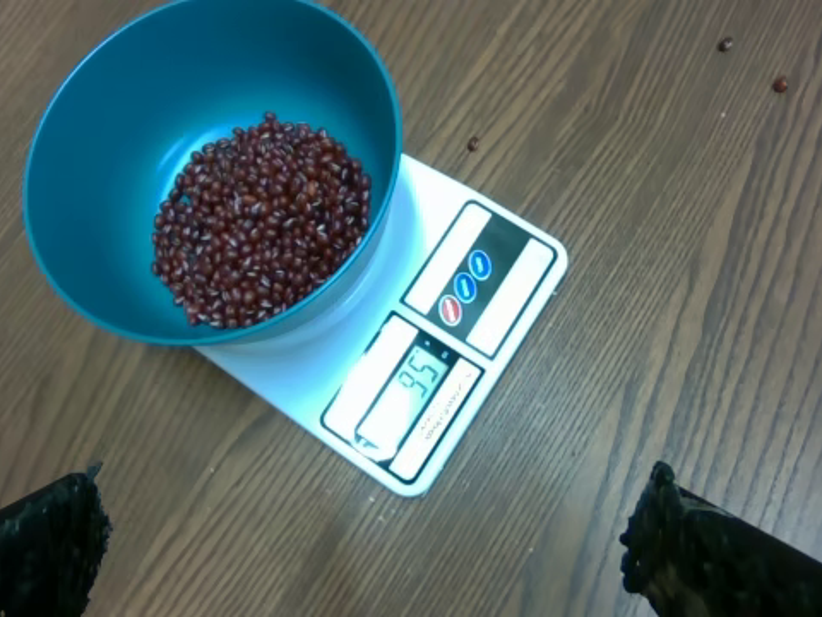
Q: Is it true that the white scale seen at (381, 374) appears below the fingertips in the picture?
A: No.
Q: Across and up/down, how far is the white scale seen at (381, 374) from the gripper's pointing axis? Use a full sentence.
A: The alignment correction needed for the white scale seen at (381, 374) in the gripper's frame is 2mm to the right and 79mm down.
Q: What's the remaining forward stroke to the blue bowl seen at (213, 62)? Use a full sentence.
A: In the gripper's forward direction, the gap from the tips to the blue bowl seen at (213, 62) measures 238mm.
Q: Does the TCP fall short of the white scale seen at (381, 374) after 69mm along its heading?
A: yes
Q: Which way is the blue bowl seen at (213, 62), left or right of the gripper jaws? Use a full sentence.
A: With respect to the fingers, the blue bowl seen at (213, 62) is located on the left.
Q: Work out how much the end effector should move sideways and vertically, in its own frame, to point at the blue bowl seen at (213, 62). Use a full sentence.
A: In the end effector's frame, pointing the fingers straight at the blue bowl seen at (213, 62) calls for a shift of 84mm to the left and 61mm up.
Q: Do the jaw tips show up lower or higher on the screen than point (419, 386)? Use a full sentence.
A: The jaw tips are lower in the picture.
